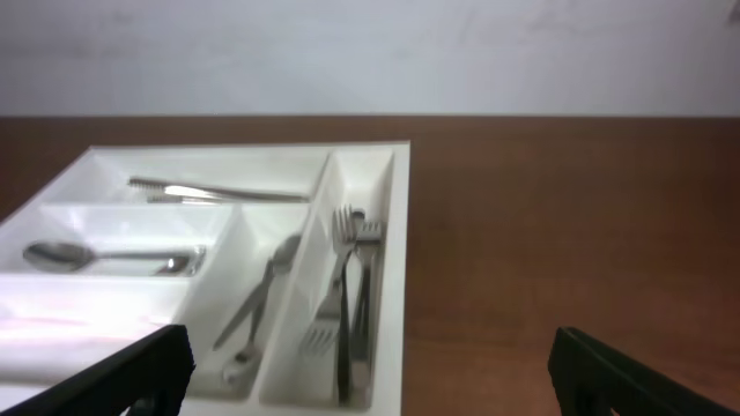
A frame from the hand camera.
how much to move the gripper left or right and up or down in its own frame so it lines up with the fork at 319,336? 4.0 cm to the left and 15.4 cm down
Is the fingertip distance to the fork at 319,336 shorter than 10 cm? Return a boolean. False
